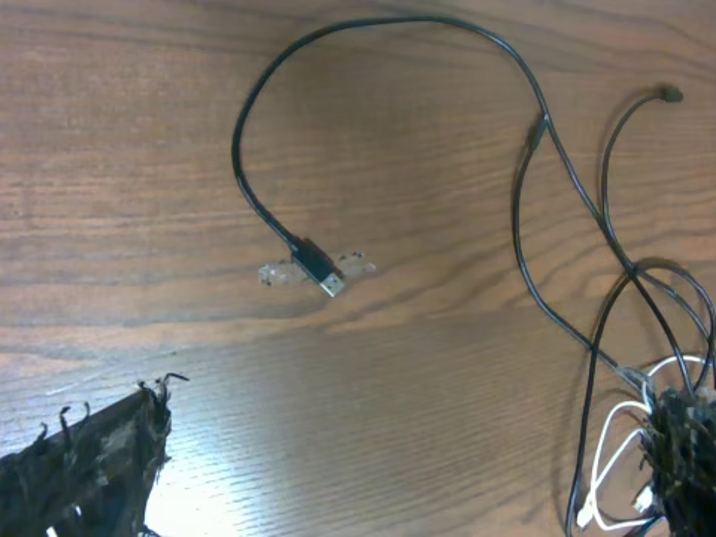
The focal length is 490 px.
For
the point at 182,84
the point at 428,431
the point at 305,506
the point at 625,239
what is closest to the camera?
the point at 182,84

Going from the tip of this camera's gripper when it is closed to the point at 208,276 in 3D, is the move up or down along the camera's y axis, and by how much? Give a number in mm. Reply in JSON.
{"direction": "up", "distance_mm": 29}

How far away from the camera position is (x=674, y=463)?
0.082 m

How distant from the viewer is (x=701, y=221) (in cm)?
44.0

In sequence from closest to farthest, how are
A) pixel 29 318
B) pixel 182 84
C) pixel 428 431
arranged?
pixel 29 318 < pixel 182 84 < pixel 428 431

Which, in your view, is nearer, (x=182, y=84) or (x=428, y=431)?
(x=182, y=84)

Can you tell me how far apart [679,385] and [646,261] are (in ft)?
0.408

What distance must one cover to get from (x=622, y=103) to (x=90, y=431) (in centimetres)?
46.9

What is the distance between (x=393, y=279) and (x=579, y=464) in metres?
0.234

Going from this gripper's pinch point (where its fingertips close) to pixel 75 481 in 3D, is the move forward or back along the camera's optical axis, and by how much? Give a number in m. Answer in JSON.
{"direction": "back", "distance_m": 0.022}

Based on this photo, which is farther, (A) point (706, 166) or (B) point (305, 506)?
(A) point (706, 166)

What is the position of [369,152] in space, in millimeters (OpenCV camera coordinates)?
(9, -84, 352)

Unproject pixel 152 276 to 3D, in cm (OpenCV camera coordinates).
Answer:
(-12.8, 0.5, 31.5)

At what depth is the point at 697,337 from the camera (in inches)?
17.31

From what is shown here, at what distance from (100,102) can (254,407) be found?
21.6 centimetres

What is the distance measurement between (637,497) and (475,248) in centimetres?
28.2

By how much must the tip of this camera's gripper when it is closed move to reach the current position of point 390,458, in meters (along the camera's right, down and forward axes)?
(0.017, 0.106, 0.263)

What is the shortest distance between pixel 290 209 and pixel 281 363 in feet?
0.346

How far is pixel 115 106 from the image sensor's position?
12.15 inches

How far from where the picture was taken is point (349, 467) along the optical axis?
0.350m

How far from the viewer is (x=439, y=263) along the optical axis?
0.367 m

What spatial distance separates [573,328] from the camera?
399 mm

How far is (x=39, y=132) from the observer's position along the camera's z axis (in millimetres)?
298

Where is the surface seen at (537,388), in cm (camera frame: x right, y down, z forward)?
(15.0, 10.0, 39.1)

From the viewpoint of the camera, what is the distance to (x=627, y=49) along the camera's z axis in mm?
414

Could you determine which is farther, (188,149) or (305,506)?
(305,506)

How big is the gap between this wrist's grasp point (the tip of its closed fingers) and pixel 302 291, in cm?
25.0
